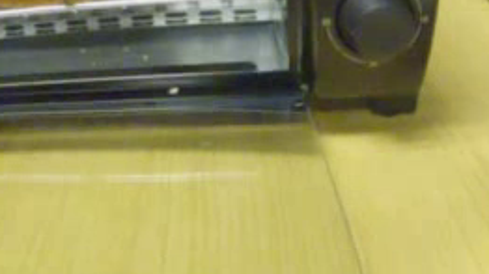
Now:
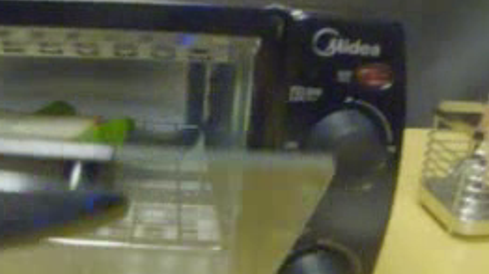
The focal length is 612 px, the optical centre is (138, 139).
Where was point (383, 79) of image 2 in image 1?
out of view
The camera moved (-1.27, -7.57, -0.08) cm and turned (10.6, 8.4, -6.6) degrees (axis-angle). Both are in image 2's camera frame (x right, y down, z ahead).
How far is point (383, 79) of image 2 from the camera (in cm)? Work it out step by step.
Same point in image 1: out of view, so can't triangulate
Estimated depth ≈ 23.6 cm
